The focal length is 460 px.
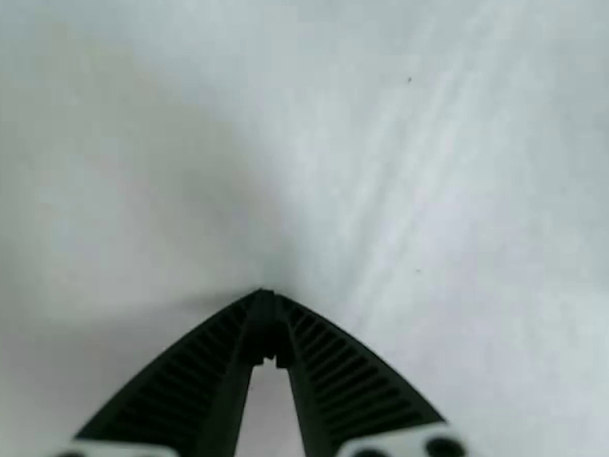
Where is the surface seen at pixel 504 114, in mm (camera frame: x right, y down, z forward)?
(46, -26, 108)

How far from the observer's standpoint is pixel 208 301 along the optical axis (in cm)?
12.6

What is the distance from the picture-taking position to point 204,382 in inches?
3.63

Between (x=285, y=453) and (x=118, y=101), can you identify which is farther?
(x=285, y=453)

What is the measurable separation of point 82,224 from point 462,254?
0.323ft

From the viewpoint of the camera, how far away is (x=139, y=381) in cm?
9.1

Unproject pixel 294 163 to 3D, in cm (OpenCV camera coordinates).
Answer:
(-0.2, -1.6, 11.3)

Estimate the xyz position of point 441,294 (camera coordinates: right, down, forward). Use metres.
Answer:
(0.036, 0.017, 0.122)

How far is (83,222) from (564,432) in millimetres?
145

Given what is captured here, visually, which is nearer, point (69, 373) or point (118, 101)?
point (118, 101)

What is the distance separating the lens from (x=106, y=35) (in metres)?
0.11

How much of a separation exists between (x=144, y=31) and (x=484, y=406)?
5.17 inches

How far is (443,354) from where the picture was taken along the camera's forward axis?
4.99 inches

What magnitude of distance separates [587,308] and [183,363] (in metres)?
0.10

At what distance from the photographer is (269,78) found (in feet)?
0.35

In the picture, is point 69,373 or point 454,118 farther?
point 69,373

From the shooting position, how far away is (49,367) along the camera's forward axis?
0.14m

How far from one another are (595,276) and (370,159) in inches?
2.53

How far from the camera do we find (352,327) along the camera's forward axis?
0.13m

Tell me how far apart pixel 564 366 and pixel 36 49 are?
15.5cm

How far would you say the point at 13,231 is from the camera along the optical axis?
12.2 cm
